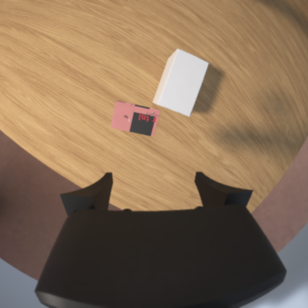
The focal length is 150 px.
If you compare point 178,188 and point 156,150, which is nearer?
point 156,150

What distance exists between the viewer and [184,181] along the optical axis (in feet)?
1.151

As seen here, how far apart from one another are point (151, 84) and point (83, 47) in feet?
0.495

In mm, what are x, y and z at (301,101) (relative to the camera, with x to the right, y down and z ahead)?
(465, -160, 305)

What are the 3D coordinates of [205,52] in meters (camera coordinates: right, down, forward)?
(0.105, -0.198, 0.248)

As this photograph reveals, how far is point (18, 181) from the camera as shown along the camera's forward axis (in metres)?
1.027

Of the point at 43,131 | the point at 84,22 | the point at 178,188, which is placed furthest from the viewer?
the point at 178,188

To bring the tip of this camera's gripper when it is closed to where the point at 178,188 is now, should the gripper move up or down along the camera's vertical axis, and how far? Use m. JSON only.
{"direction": "down", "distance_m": 0.063}

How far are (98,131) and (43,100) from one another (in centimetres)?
14.1

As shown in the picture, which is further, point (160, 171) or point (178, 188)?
point (178, 188)

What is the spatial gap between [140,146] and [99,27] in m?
0.254

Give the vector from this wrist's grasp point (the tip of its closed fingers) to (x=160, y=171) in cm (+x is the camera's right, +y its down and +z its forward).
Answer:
(1.4, 1.9, 20.9)

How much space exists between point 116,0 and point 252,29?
307mm

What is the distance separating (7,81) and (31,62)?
0.083m

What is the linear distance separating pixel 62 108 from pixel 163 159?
9.24 inches

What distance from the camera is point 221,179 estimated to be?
362mm

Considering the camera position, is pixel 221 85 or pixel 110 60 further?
pixel 221 85

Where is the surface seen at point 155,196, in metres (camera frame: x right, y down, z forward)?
(0.004, 0.102, 0.359)

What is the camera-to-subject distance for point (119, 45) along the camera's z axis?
9.01 inches

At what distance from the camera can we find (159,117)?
0.952 feet

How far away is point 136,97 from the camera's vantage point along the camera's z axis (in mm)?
271

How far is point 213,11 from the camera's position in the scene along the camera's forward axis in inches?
8.27

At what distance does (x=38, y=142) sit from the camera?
0.908ft

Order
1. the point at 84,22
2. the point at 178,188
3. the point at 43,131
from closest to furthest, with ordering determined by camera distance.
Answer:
the point at 84,22 < the point at 43,131 < the point at 178,188

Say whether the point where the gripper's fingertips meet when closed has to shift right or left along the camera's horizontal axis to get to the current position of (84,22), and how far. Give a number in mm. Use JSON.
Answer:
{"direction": "left", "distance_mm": 129}

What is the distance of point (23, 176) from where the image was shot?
1015 millimetres

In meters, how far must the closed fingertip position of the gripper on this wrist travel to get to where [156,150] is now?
0.191
